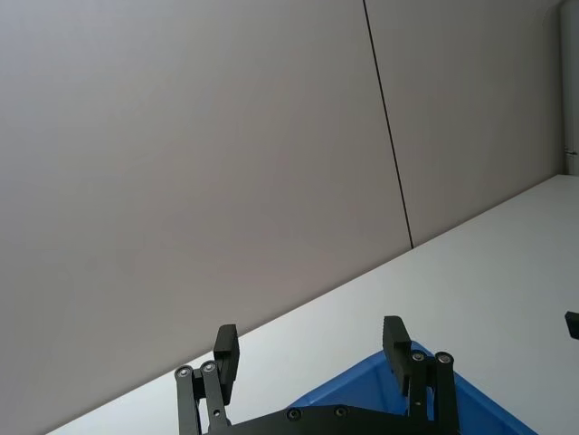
the depth at the surface at (11, 265)? [centimeters]
43.6 cm.

Would the surface at (367, 218) be farther from the viewpoint than the surface at (552, 379)? (Y/N)
Y.

Checking: how far is the surface at (367, 218) from the surface at (11, 265)? [centimeters]
52.3 cm.

Compare the surface at (522, 217) with the surface at (329, 176): which one is closer to the camera?
The surface at (329, 176).

Could you check if the surface at (519, 126) is closer to the camera than 50 cm? (Y/N)
N.

